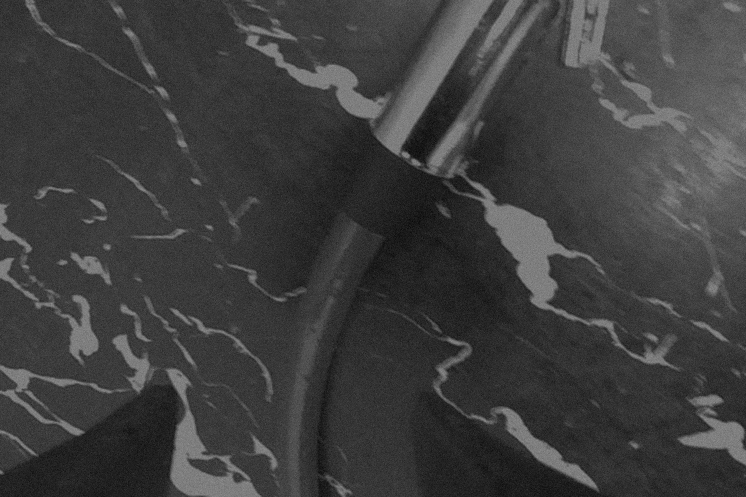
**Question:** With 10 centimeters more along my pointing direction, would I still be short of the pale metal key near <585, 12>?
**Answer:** no

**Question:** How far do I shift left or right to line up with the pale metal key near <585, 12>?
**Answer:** 6.2 centimeters right

